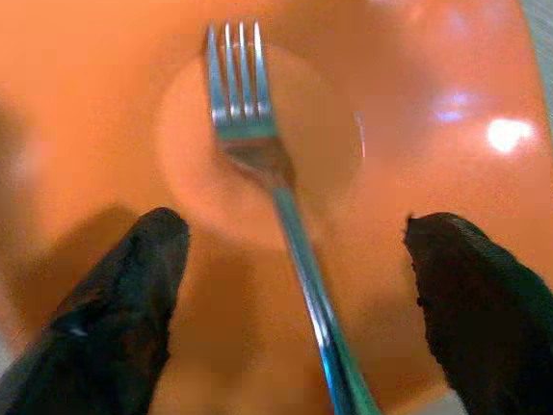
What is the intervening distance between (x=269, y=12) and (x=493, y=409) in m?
0.133

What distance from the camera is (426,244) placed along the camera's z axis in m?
0.093

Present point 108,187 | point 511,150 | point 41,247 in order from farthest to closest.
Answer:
point 511,150, point 108,187, point 41,247

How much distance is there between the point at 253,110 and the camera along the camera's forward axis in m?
0.139

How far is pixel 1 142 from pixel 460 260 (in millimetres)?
106

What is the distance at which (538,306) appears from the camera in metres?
0.064

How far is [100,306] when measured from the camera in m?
0.062

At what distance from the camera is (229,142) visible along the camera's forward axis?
0.136m

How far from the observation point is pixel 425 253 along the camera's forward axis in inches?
3.66

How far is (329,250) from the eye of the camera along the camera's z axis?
0.136m

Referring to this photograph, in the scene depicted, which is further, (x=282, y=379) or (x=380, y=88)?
(x=380, y=88)

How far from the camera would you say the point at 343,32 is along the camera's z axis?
0.145 m

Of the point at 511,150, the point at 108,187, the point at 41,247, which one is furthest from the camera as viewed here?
the point at 511,150

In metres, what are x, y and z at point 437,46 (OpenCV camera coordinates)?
(0.060, -0.059, 0.142)

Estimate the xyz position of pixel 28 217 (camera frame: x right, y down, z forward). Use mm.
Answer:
(-56, 2, 87)

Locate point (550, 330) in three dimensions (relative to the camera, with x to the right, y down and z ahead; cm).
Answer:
(4.2, 1.9, 6.0)

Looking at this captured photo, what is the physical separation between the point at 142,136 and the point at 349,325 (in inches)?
3.45

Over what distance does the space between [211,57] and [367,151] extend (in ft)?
0.224

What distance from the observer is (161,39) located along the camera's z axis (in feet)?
0.420

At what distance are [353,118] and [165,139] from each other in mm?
72

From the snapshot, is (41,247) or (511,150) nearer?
(41,247)

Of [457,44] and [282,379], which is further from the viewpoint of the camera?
[457,44]

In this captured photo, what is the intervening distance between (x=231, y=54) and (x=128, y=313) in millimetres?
102
